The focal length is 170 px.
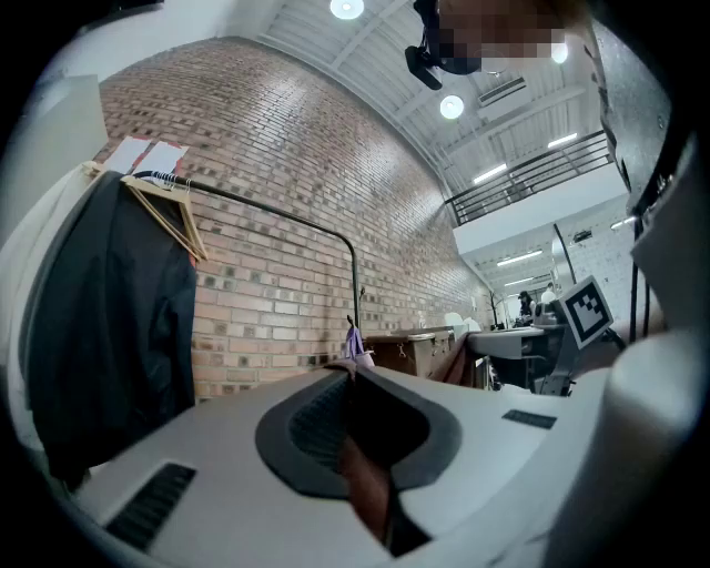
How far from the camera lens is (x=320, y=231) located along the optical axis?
0.981m

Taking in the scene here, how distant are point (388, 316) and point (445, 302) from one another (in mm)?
1257

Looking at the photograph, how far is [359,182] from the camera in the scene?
140.7cm

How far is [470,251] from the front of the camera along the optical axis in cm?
306.4

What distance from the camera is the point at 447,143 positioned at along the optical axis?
364.4 cm

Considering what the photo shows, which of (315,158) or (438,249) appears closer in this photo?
(315,158)

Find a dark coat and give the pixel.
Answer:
(105, 334)

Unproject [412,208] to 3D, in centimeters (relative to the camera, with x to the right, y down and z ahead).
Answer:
(77.3, -96.1, 206.1)

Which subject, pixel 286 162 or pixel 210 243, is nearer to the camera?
pixel 210 243

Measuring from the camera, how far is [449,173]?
178.72 inches

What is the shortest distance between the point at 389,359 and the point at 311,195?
1.071 m

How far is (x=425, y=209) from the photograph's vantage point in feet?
7.975

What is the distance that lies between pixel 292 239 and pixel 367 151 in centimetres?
165.6

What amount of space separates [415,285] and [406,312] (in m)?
0.338

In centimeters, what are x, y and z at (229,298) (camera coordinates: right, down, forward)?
(-51.3, 7.8, 59.4)

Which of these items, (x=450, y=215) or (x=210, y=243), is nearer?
(x=210, y=243)

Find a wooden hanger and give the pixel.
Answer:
(168, 210)

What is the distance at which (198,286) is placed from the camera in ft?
1.706

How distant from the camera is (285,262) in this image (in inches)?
31.38
